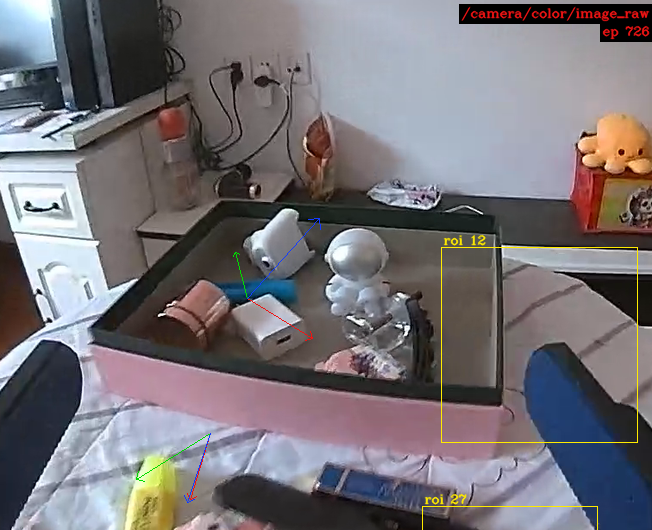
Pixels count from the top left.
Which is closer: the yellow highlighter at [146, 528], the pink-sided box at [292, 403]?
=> The yellow highlighter
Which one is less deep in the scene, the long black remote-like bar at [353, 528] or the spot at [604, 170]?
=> The long black remote-like bar at [353, 528]
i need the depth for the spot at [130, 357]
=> 34.0 cm
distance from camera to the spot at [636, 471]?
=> 6.9 cm
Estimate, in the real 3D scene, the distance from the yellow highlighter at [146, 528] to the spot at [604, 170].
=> 115.6 cm
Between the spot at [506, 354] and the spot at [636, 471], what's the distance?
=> 32.5 cm
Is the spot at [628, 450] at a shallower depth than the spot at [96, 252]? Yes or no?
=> Yes
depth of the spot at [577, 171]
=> 123.6 cm
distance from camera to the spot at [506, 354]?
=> 38.0 cm
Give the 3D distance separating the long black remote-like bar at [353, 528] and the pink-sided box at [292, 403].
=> 9.4 cm
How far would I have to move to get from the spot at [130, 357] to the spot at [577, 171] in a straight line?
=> 121.8 cm
